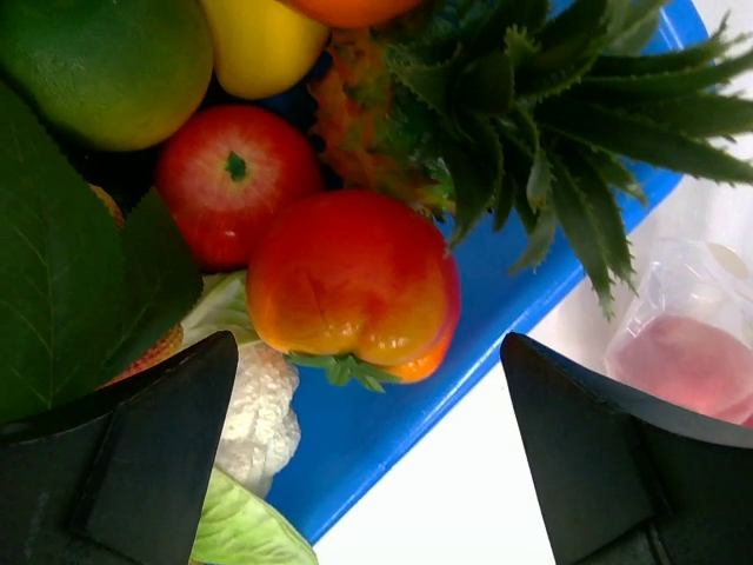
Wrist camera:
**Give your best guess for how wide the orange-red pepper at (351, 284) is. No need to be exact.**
approx. 7 cm

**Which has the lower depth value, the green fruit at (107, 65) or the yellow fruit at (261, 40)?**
the green fruit

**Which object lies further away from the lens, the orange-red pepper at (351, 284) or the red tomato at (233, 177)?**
the red tomato

